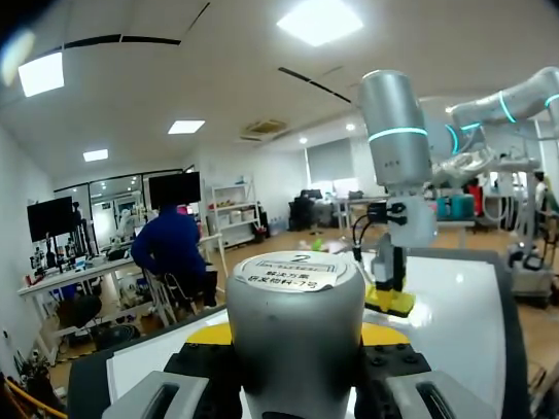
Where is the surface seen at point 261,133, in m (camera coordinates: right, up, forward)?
(-0.432, 1.787, 4.893)

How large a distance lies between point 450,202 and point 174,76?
10.215ft

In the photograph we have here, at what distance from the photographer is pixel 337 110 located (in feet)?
12.841

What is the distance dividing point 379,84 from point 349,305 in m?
0.329

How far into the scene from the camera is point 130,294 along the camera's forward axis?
2372 mm

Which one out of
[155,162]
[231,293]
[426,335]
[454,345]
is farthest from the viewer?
[155,162]

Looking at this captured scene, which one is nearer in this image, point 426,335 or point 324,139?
point 426,335

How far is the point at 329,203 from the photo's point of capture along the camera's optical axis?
5.669m

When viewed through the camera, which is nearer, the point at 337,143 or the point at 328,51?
the point at 328,51

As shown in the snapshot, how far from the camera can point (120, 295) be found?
2431 mm

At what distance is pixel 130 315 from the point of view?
189.1cm

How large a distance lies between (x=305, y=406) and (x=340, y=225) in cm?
529.1

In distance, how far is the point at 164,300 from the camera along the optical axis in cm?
173.8

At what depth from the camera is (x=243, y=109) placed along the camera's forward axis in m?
3.506

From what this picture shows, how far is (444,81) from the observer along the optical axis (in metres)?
2.241

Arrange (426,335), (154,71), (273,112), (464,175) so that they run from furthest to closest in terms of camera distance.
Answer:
(273,112) → (154,71) → (464,175) → (426,335)

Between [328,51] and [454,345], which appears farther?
[328,51]

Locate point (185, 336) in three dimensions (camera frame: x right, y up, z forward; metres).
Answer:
(-0.212, -0.266, 0.384)

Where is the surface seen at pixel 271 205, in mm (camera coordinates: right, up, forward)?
(-225, 113, 5941)

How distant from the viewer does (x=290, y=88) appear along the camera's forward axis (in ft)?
9.489

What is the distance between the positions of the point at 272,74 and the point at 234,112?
50.59 inches

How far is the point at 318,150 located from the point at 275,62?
3.972 meters

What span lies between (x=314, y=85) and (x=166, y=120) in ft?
8.242
